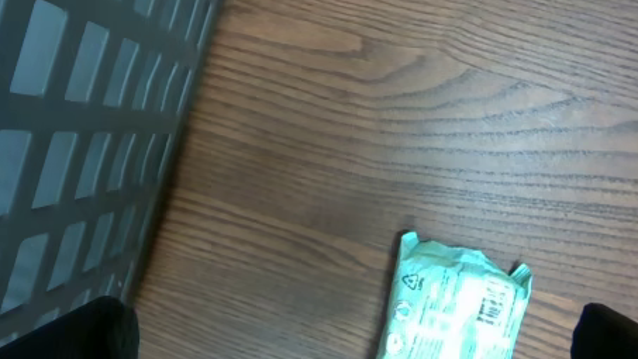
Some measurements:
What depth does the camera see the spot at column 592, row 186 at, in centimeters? 26.4
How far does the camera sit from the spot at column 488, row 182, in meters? 0.273
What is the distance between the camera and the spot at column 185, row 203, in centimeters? 30.0
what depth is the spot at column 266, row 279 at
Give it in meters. 0.296
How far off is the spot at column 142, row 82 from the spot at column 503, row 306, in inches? 8.6
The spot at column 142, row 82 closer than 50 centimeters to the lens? yep
